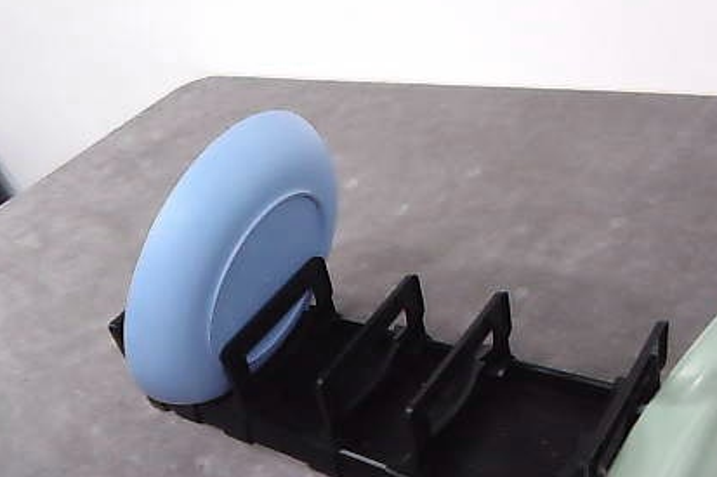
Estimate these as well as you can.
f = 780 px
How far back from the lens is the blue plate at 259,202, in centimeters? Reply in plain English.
Estimated at 43.2 cm.

